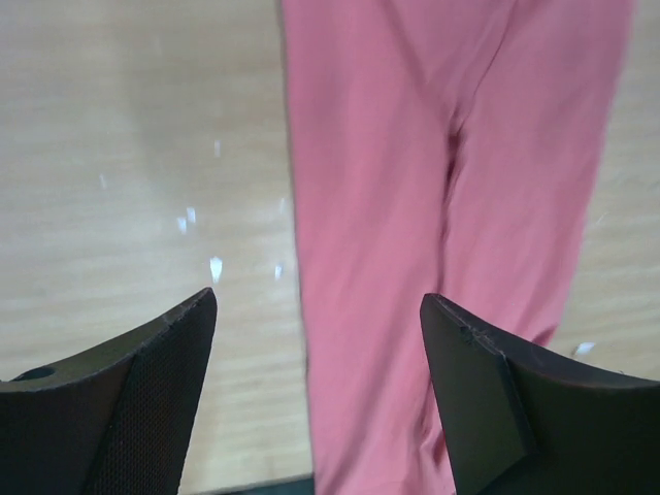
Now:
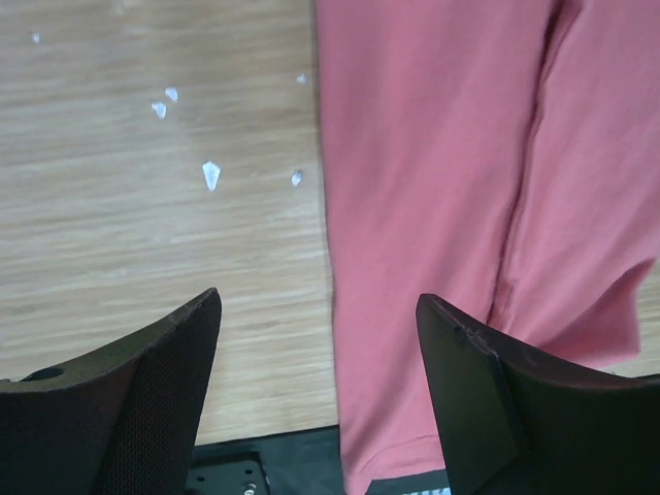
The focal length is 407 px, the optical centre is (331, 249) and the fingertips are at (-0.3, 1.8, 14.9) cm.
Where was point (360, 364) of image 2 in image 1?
[330, 417]
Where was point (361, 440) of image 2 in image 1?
[333, 487]
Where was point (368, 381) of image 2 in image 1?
[337, 431]
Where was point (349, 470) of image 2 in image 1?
out of view
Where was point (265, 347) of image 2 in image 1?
[251, 402]
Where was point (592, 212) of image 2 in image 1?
[500, 293]
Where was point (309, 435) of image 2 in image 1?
[289, 485]
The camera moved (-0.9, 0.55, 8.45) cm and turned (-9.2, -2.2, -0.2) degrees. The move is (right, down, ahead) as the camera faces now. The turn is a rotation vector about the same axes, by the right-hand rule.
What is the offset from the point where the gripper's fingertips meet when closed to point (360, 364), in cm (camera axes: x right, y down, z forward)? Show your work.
Match in image 1: (330, 417)
Lens distortion: small
Without the rotation = (330, 417) rotated by (9.2, 2.2, 0.2) degrees = (345, 345)
Disparity in y = 345 - 364 = -19 px
Pixels from centre = 345 - 249 = 96 px
Depth = (focal length * move down - pixels from centre * move ahead) / disparity = (407 * 0.55 - 96 * 8.45) / (-19) = (223.85 - 811.2) / (-19) = -587.35 / (-19) = 30.9 cm
Right of the camera = (x - centre x) * depth / focal length = (360 - 331) * 30.9 / 407 = 2.2 cm
Down from the camera = (y - centre y) * depth / focal length = (364 - 249) * 30.9 / 407 = 8.7 cm
Offset = (right, down, depth) - fingertips = (2.2, 8.7, 30.9) - (-0.3, 1.8, 14.9) = (2.5, 6.9, 16.0) cm
Would closing now pinch that exact spot? no
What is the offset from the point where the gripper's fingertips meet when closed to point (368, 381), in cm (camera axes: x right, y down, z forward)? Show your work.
Match in image 1: (337, 431)
Lens distortion: small, but the point shifts too little to triangulate reliably
Depth by eye: about 31.3 cm
Right of the camera = (x - centre x) * depth / focal length = (368 - 331) * 31.3 / 407 = 2.8 cm
Down from the camera = (y - centre y) * depth / focal length = (381 - 249) * 31.3 / 407 = 10.2 cm
Offset = (right, down, depth) - fingertips = (2.8, 10.2, 31.3) - (-0.3, 1.8, 14.9) = (3.1, 8.4, 16.4) cm
Would closing now pinch that exact spot? no
